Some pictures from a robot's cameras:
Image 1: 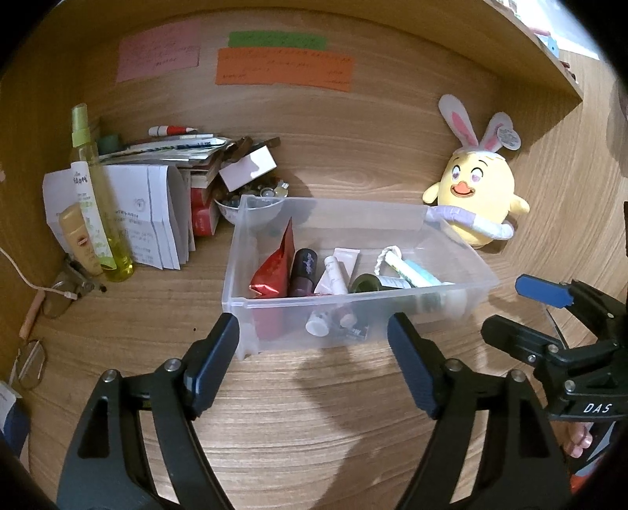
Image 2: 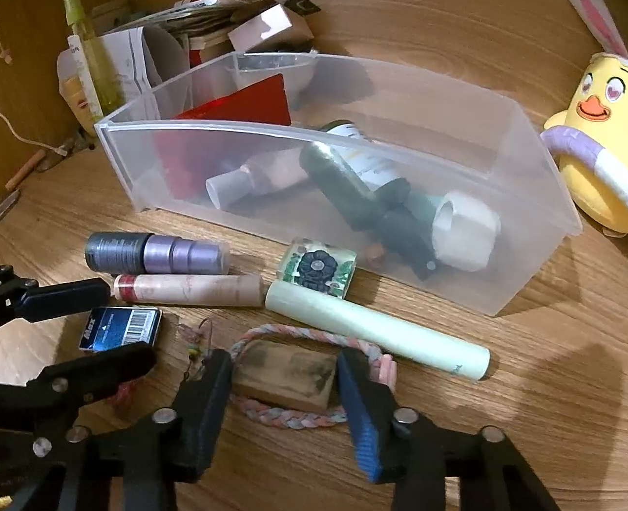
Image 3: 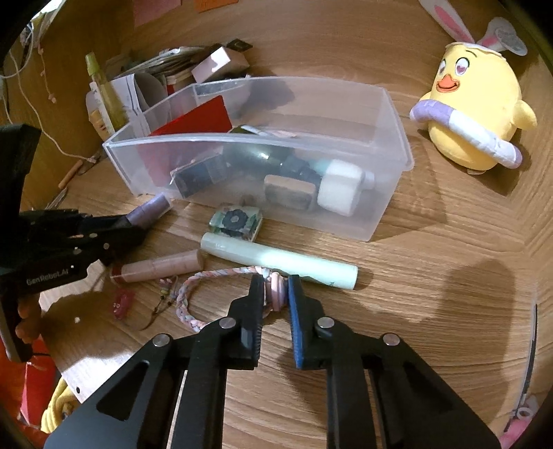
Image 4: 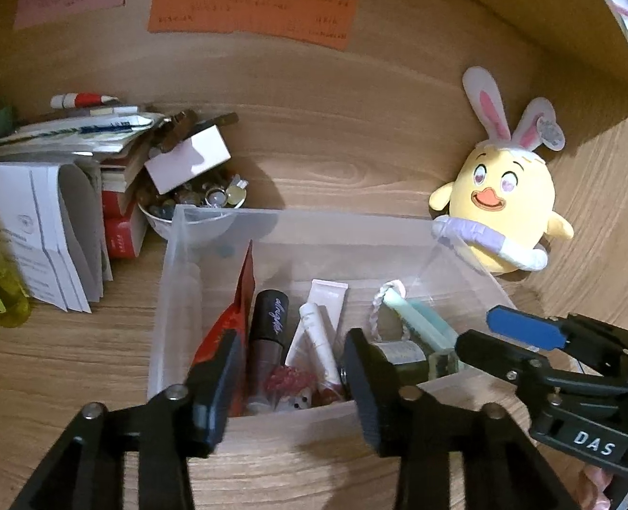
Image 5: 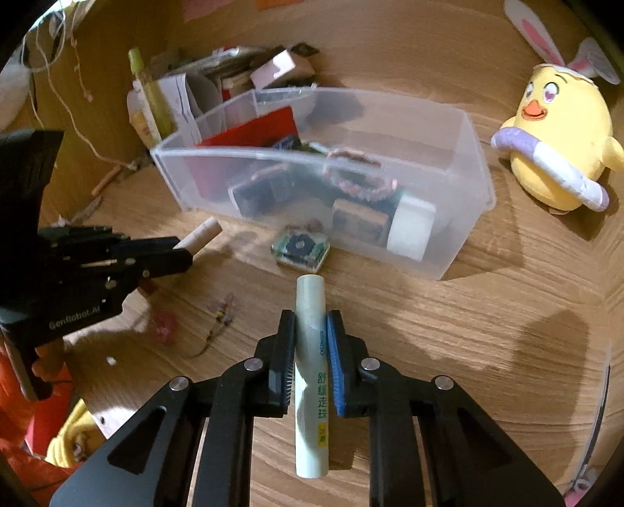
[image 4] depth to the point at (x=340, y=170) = 362 millimeters
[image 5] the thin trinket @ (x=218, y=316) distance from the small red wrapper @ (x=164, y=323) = 46 millimeters
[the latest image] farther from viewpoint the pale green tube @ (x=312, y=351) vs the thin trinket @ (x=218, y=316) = the thin trinket
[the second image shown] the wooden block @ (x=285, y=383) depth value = 110 millimeters
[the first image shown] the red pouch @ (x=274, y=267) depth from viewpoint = 205 millimeters
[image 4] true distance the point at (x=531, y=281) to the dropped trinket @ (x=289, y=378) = 409 millimeters
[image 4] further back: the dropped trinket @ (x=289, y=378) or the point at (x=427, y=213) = the point at (x=427, y=213)
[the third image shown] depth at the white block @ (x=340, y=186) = 117 millimeters
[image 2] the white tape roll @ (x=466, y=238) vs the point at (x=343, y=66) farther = the point at (x=343, y=66)
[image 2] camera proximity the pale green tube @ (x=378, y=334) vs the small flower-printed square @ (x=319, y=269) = the pale green tube
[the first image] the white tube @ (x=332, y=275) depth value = 246 millimeters
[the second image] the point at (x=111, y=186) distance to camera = 231 millimeters
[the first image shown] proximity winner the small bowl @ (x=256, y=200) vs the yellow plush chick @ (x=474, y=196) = the small bowl
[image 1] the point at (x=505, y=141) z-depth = 302 millimeters
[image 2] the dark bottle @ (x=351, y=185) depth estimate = 121 millimeters
